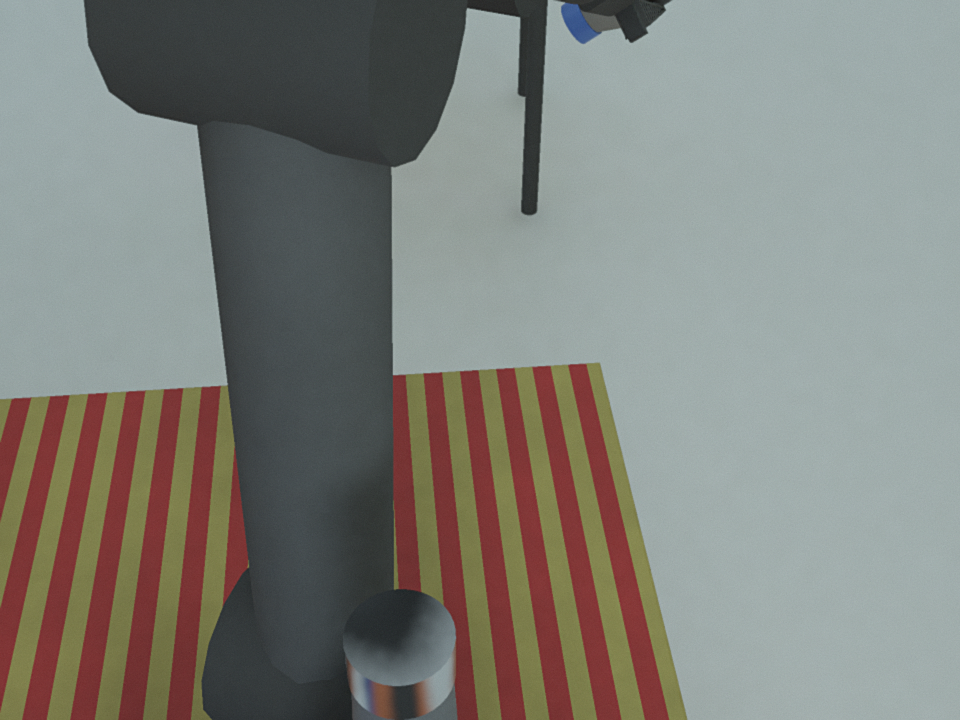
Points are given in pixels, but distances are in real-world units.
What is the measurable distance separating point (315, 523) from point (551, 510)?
35.9 cm

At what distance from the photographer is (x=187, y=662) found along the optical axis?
0.650m

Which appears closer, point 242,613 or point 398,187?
point 242,613

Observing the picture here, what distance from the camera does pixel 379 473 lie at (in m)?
0.389

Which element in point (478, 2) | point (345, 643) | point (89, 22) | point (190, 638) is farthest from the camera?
point (190, 638)

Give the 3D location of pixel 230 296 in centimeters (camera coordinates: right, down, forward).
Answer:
(-7.2, -1.8, 33.9)

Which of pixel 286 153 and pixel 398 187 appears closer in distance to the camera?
pixel 286 153

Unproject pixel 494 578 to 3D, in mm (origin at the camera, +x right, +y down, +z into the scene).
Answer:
(9, 128, 692)

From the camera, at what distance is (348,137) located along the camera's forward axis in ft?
0.938

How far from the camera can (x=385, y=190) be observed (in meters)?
0.331

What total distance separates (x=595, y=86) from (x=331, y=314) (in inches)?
80.59

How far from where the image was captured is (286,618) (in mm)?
419

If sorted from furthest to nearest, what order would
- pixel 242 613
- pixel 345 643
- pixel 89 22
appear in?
pixel 242 613 → pixel 345 643 → pixel 89 22

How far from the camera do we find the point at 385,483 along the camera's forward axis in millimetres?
398

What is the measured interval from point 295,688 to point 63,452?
383 mm

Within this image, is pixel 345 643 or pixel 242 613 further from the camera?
pixel 242 613

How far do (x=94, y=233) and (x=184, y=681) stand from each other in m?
1.442

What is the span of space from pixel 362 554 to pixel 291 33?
7.67 inches

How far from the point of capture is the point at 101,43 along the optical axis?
28.9 cm

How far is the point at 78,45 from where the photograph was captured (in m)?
2.398

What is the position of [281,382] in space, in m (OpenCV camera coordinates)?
(-0.059, 0.007, 0.350)

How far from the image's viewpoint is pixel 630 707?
0.632 m

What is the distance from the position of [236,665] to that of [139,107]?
0.227m
